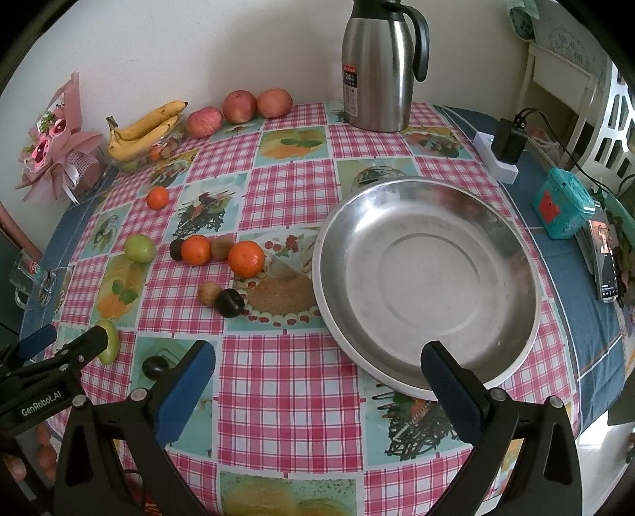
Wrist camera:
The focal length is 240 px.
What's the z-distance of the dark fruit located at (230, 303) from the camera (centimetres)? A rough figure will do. 20 centimetres
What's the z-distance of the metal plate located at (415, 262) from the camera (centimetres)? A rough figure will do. 23 centimetres
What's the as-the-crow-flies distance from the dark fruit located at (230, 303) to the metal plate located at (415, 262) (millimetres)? 180 millimetres
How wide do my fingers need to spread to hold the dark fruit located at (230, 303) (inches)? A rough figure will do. 1 inch
